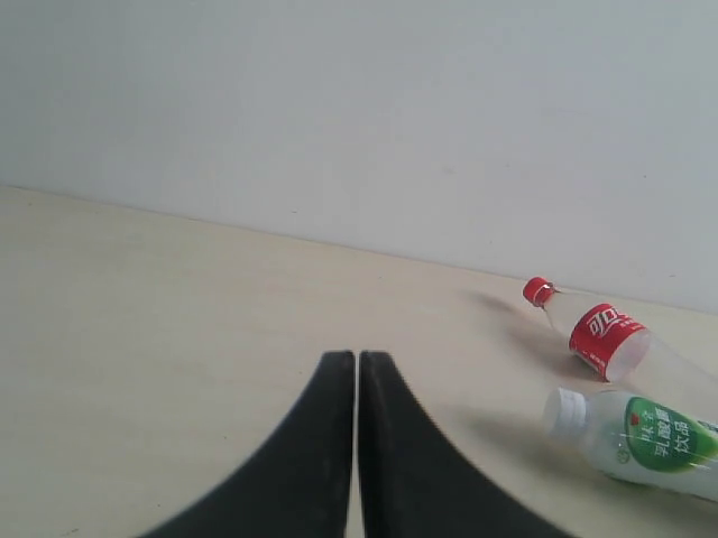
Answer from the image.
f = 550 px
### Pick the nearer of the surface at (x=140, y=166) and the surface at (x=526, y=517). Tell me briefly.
the surface at (x=526, y=517)

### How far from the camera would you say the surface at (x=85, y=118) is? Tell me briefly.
Depth: 0.622 m.

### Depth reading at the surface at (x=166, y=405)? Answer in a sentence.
I'd estimate 0.400 m.

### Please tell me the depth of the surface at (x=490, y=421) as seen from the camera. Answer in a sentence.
I'd say 0.456 m.

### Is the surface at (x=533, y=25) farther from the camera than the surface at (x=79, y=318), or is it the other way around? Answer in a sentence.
The surface at (x=533, y=25) is the farther one.

